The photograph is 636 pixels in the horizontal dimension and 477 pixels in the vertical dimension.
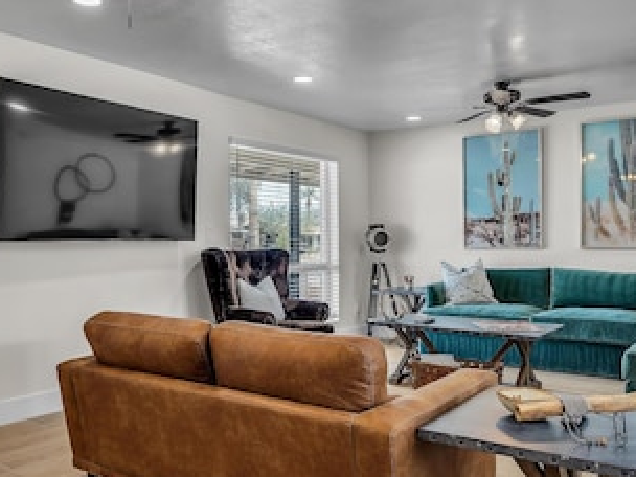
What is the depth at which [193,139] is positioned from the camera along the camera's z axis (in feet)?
16.3

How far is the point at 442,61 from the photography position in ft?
14.8

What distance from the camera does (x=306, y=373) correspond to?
1.92 m

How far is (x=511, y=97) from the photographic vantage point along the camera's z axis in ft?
16.1

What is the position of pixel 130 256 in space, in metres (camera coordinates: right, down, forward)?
(-1.43, 0.14, 4.61)

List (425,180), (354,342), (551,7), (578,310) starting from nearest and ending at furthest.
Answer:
(354,342)
(551,7)
(578,310)
(425,180)

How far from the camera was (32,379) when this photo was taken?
155 inches

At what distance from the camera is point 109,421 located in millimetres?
2436

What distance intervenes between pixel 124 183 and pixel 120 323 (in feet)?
7.12

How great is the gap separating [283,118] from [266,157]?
448mm

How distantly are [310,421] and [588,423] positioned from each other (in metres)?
0.80

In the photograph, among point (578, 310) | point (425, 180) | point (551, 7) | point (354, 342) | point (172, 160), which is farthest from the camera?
point (425, 180)

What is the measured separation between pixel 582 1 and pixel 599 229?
3.22m

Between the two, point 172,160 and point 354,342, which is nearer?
point 354,342

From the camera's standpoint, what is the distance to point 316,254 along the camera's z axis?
6837mm

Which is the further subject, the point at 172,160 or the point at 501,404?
the point at 172,160

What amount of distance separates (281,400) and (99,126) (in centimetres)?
292

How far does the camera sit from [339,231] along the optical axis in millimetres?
7074

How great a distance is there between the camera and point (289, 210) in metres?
6.43

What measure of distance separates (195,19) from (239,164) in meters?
2.26

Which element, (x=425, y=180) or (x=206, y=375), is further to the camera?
(x=425, y=180)

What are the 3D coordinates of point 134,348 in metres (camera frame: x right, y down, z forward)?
(-0.72, 0.43, 2.37)

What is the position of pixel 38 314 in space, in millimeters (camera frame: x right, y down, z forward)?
(-1851, 505, 3966)
